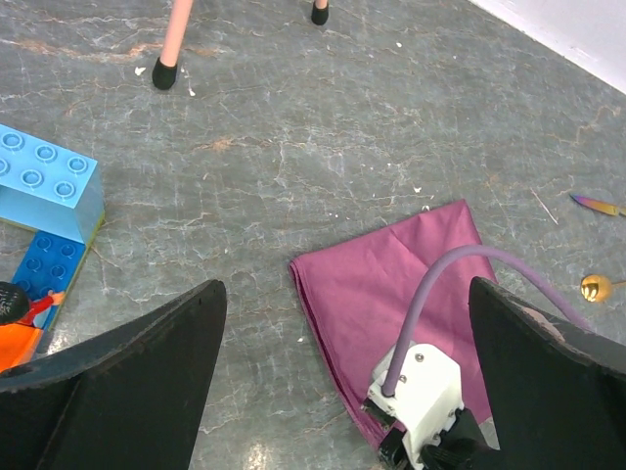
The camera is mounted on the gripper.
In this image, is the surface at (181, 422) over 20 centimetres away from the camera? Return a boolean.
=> False
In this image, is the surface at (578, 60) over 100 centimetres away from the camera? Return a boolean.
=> False
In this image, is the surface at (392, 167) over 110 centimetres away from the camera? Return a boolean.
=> False
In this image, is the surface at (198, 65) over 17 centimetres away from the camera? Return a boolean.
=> True
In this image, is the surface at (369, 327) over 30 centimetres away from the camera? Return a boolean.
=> True
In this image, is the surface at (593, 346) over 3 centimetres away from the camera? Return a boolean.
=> True
